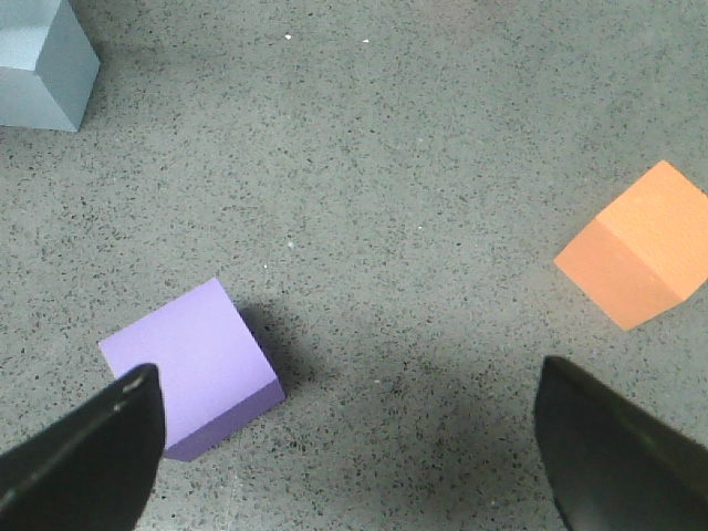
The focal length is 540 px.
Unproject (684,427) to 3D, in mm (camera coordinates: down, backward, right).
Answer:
(99, -310, 188)

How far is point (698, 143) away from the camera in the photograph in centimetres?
38.9

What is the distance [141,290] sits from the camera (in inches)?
12.79

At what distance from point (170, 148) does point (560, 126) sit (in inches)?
10.65

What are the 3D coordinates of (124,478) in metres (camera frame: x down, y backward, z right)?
(0.040, -0.097, -0.040)

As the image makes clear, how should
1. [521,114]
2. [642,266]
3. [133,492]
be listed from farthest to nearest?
[521,114] → [642,266] → [133,492]

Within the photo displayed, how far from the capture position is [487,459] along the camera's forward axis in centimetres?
29.8

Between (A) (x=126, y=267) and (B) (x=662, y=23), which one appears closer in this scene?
(A) (x=126, y=267)

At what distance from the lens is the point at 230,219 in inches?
13.65

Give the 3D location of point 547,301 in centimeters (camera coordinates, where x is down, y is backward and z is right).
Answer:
(3.0, -33.6, 12.1)

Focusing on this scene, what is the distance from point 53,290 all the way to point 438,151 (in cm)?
25.8

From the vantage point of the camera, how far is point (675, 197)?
0.981 ft

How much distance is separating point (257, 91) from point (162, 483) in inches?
10.14

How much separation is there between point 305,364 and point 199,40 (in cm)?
25.2

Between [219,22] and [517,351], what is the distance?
0.315 m

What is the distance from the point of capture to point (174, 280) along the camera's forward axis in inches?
12.93

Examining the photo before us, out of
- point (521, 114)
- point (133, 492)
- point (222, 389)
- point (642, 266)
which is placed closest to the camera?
point (133, 492)

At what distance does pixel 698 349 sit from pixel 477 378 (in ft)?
0.449

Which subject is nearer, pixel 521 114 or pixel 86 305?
pixel 86 305

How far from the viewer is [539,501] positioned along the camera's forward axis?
0.291m

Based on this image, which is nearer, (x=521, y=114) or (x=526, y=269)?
(x=526, y=269)

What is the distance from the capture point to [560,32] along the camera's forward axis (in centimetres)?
42.5

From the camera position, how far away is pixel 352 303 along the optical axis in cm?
32.9
